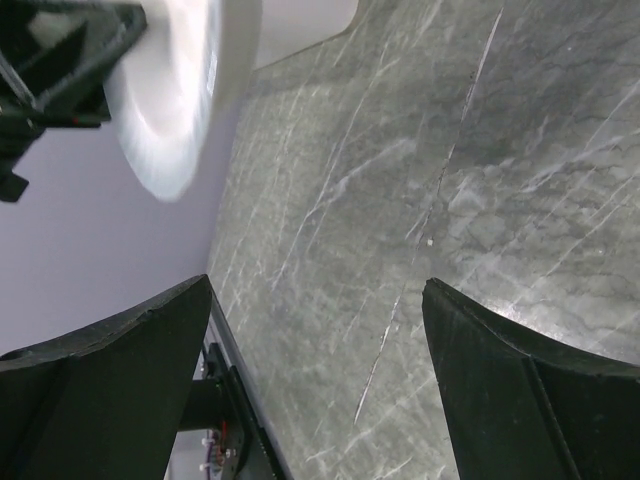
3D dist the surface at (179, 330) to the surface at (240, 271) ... 0.44 metres
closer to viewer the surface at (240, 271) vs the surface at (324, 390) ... the surface at (324, 390)
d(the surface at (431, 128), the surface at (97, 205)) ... 0.60 metres
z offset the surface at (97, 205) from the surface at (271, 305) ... 0.20 metres
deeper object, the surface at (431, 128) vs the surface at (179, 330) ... the surface at (431, 128)
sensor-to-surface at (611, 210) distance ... 0.16 metres
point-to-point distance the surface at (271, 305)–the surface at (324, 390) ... 0.14 metres
